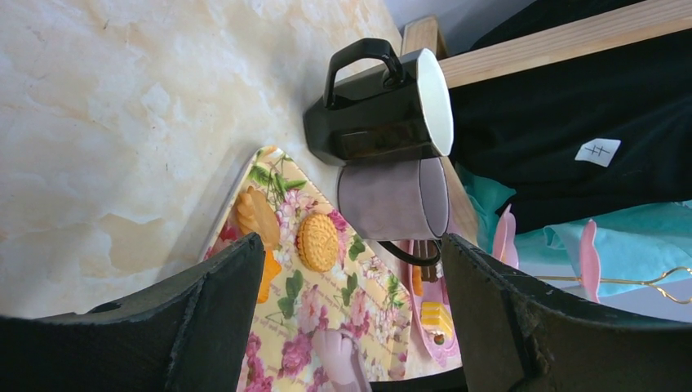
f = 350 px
### For the orange snack at pixel 272,267 to stay on its side of the gripper but get farther away, must it move right or left in the camera's view?
Left.

### From the camera's view, does putting your hand on the right side of the black mug at pixel 378,120 and pushing move the black mug at pixel 378,120 toward the orange snack at pixel 272,267?
Yes.

